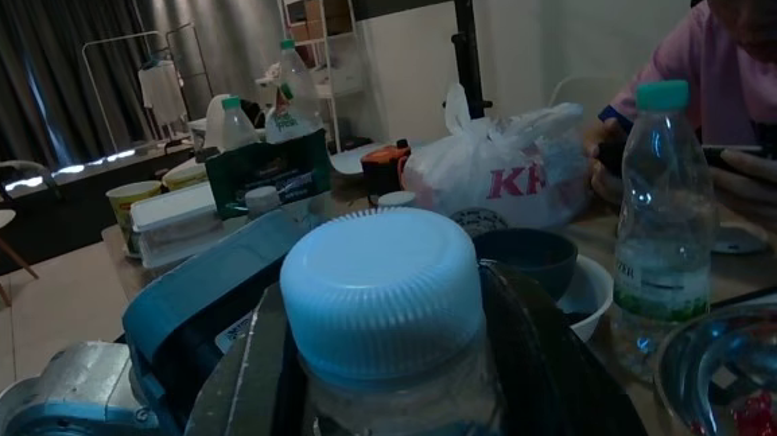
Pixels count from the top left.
Seen from the wrist camera, is moving the bottle at column 667, row 224 toward the white ribbed cap at column 380, row 287 a move to the right or to the left? left
To reach where the white ribbed cap at column 380, row 287 sits, must the bottle at column 667, row 224 move closer to the camera or farther from the camera? closer
Is the white ribbed cap at column 380, row 287 thinner than 5.4cm in width? yes
